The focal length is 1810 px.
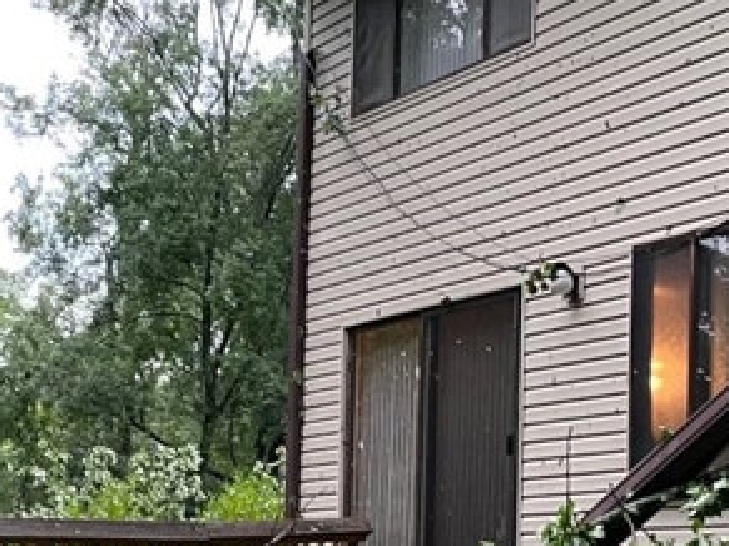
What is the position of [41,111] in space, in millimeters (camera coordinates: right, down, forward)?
(-5506, -2752, 31111)

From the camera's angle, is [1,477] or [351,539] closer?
[351,539]

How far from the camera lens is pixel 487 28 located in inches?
449

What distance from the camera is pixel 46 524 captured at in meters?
9.61

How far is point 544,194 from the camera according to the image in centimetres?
1054

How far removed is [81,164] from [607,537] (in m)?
24.3

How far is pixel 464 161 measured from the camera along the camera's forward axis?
1140cm

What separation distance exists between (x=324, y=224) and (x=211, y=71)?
16.8 meters

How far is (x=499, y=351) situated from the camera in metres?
10.8

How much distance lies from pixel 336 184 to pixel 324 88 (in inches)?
30.2

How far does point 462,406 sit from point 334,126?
268cm

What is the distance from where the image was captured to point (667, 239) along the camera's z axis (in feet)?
30.9

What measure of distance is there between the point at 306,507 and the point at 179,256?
594 inches

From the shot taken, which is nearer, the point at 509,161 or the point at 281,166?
the point at 509,161

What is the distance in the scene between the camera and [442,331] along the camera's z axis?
11.5 meters

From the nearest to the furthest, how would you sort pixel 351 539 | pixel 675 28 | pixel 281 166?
pixel 675 28
pixel 351 539
pixel 281 166

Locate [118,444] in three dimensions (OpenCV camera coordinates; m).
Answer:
(-3.84, 2.69, 28.45)

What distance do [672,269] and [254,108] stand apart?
1926 cm

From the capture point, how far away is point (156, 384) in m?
28.3

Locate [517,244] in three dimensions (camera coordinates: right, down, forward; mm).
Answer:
(908, -170, 10718)

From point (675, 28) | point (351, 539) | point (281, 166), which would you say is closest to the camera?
point (675, 28)

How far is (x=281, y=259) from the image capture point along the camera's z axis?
26979mm
